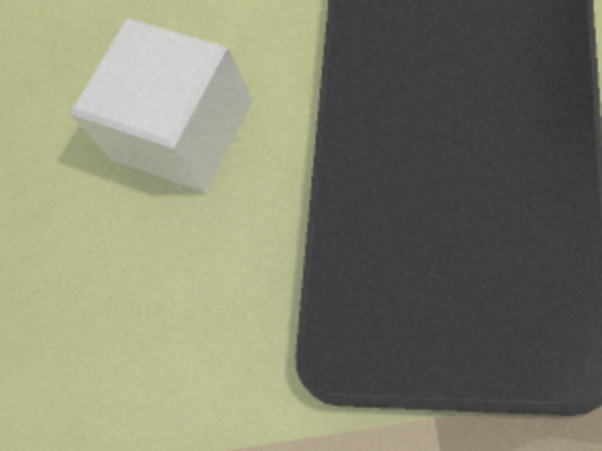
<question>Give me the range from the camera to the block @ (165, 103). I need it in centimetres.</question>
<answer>Around 21.8 cm.</answer>
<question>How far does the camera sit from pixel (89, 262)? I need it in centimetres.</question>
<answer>Pixel (89, 262) sits about 24.1 cm away.</answer>
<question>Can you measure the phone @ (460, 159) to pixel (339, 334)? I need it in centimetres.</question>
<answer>Just about 5.5 cm.</answer>
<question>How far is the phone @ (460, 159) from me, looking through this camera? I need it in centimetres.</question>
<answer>22.0 cm or so.</answer>
